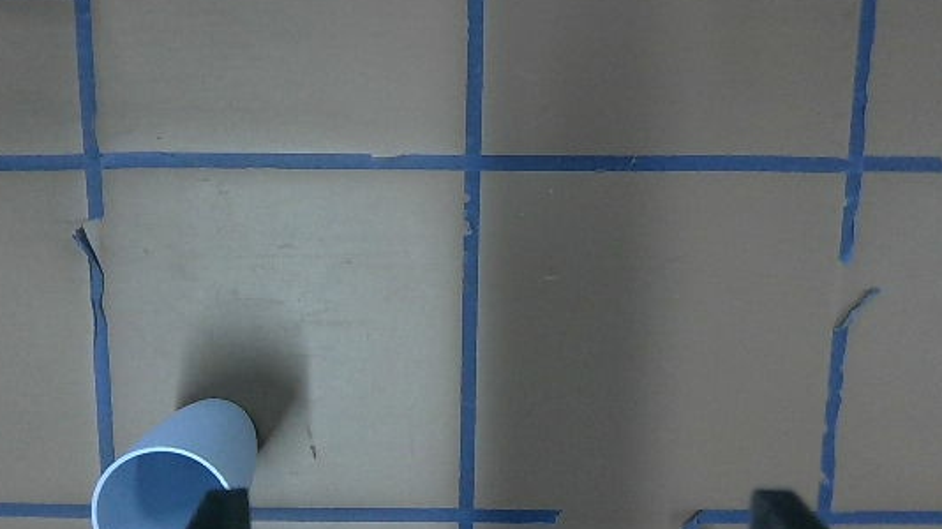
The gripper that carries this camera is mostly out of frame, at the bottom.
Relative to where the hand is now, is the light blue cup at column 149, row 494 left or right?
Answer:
To grasp the light blue cup at column 149, row 494, the jaws have to slide left.
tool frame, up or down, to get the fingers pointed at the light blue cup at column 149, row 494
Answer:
To aim directly at the light blue cup at column 149, row 494, the end effector must shift, in its own frame, down.
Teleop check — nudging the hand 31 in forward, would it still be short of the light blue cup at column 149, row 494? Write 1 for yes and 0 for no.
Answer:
0
